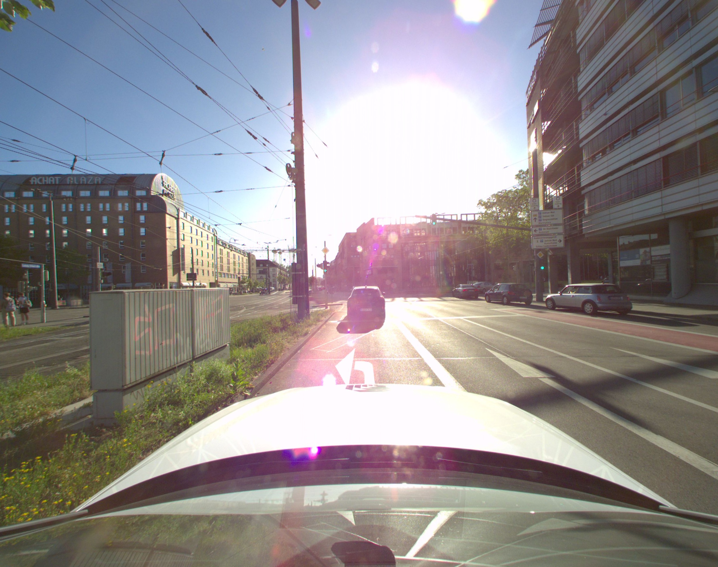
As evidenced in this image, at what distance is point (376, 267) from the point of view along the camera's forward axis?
7621 centimetres

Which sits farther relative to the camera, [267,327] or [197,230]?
[197,230]

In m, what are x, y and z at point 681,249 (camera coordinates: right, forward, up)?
(15.35, 13.01, 1.56)

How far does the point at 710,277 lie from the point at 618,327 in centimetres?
960

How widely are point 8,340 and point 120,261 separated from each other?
208 ft

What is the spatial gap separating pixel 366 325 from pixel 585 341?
20.5ft

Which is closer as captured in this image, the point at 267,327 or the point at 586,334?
the point at 586,334

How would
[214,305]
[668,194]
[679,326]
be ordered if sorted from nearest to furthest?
[214,305] → [679,326] → [668,194]

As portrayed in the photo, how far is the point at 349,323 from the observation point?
1069 cm

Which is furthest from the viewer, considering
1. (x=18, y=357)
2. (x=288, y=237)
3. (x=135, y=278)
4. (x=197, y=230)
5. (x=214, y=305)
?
(x=197, y=230)

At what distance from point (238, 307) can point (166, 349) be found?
23.4 meters

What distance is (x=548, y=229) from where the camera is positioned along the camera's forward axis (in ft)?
65.8

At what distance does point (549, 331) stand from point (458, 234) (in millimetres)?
71278

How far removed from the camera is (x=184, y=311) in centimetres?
399

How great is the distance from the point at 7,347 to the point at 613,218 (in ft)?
93.1

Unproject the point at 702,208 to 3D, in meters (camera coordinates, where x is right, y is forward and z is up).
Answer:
(14.73, 11.69, 3.17)

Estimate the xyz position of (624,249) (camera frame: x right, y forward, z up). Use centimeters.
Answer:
(1767, 1821, 218)

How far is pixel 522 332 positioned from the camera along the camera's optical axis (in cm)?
796

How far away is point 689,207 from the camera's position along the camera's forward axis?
12.2 meters

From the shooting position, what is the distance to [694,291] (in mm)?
12720

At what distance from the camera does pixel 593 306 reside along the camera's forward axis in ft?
38.9

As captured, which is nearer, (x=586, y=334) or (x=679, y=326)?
(x=586, y=334)

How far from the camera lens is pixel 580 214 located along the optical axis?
21626mm
